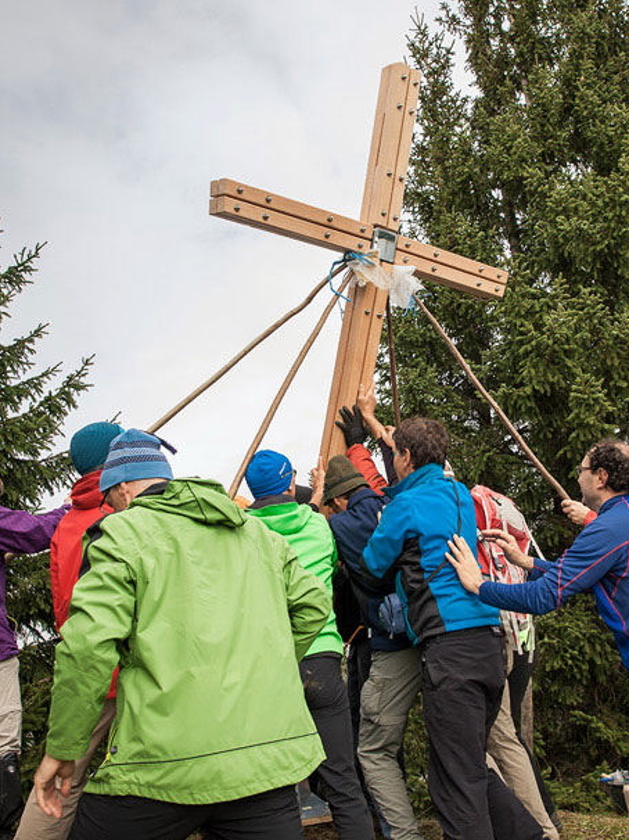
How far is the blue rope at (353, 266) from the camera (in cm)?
460.9
